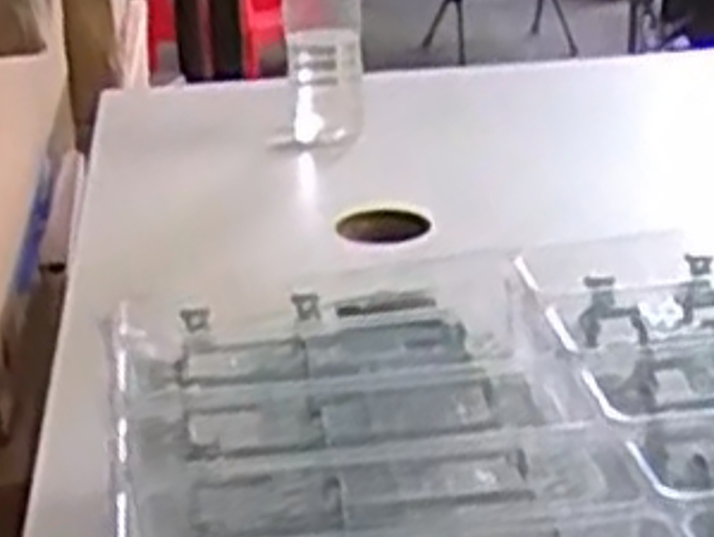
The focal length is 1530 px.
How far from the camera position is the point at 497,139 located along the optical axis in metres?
1.234

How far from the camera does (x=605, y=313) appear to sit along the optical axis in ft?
2.090

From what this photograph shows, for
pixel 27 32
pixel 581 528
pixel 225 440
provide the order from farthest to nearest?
pixel 27 32, pixel 225 440, pixel 581 528

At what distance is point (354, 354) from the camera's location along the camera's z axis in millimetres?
609

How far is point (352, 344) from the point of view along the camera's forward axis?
612 mm

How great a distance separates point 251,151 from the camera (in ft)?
3.583

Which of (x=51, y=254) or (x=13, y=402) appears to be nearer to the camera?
(x=13, y=402)

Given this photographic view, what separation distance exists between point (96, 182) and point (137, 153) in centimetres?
3.6

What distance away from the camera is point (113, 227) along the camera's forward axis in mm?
1053

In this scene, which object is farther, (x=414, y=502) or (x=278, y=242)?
(x=278, y=242)

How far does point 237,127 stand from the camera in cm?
111.6

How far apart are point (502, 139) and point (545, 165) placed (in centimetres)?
4.4

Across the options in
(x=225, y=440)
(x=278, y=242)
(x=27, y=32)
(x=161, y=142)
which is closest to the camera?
(x=225, y=440)

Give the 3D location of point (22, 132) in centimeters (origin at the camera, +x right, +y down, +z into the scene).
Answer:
(-19.5, -7.9, 88.9)

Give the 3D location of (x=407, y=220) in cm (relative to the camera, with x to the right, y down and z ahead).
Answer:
(3.1, -2.9, 93.2)

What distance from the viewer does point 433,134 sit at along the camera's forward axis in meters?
1.195

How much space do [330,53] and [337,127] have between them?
6.9cm

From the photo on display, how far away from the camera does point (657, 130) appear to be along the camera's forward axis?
129.7 cm

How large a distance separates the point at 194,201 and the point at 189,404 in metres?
0.507

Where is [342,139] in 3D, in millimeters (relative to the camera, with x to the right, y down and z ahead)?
(-10, -93, 1103)

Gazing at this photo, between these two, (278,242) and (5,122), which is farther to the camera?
(278,242)

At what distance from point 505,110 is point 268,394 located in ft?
2.320

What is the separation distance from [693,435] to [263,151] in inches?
23.66
